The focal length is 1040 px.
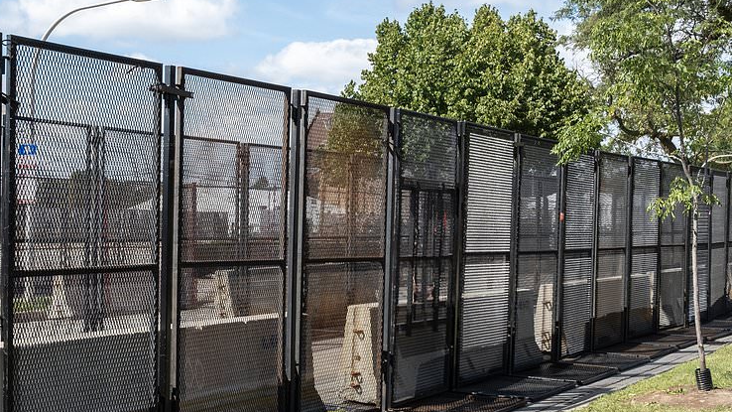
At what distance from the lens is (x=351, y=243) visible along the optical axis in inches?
375

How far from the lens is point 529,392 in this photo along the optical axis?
11467 millimetres

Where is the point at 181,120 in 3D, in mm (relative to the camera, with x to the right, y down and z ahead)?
(-1322, -610, 7385)

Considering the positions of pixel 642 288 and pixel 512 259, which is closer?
pixel 512 259

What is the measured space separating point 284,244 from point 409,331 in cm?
243

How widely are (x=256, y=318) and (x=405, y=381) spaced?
264cm

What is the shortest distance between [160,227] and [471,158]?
5.22 meters

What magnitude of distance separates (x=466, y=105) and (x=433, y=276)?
22.9m

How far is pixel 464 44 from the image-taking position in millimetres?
35565

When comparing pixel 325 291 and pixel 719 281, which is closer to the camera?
pixel 325 291

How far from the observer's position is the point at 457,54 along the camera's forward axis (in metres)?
34.5

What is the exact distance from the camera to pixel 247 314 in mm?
8163

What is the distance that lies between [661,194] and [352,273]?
971cm

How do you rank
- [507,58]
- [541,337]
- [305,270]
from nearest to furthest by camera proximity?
[305,270] → [541,337] → [507,58]

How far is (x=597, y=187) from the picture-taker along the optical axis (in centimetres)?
1522

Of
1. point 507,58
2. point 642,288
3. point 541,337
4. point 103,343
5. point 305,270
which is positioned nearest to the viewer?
point 103,343

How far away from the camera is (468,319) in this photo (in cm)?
1172

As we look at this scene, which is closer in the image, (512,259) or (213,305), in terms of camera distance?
(213,305)

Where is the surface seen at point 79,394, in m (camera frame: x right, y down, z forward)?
(-1.86, 1.23, 6.64)

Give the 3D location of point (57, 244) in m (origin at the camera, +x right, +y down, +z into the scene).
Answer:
(-1.96, 0.24, 6.48)

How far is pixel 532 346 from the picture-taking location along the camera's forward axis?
43.8 feet

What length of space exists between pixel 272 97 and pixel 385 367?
3111 mm

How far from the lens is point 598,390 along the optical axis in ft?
38.7
